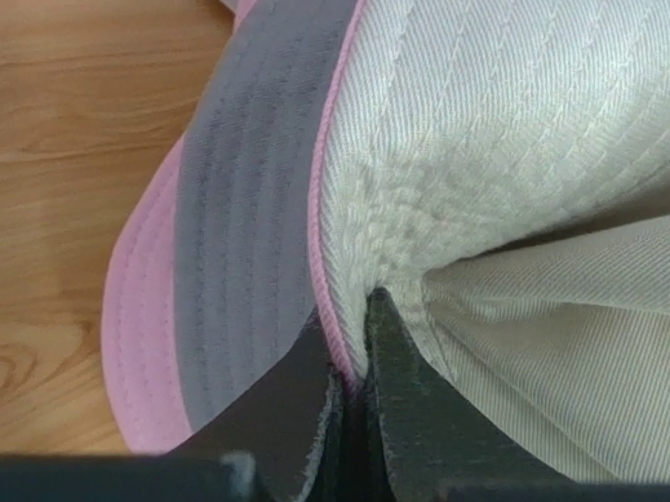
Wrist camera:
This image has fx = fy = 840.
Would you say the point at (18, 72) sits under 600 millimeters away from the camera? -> Yes.
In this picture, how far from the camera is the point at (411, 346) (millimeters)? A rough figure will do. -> 114 millimeters.
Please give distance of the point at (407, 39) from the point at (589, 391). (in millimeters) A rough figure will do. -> 85 millimeters.
